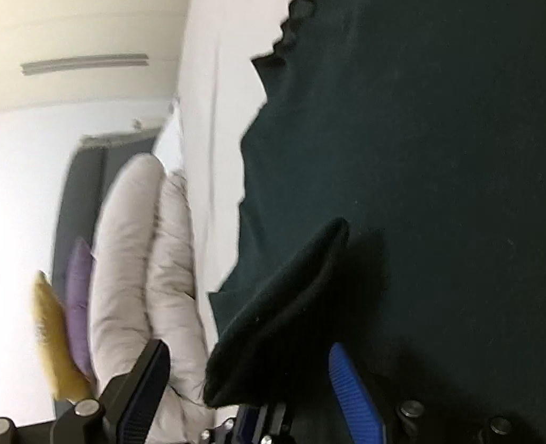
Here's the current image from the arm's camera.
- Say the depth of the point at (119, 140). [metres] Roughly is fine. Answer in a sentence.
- The estimated depth of the point at (119, 140) from the camera is 1.82 metres.
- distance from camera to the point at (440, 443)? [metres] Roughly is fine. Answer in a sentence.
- The camera sees the point at (440, 443) at a depth of 0.05 metres.
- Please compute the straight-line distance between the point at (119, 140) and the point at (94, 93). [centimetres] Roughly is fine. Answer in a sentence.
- The distance of the point at (119, 140) from the point at (94, 93) is about 68 centimetres.
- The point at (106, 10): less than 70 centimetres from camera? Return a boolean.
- False
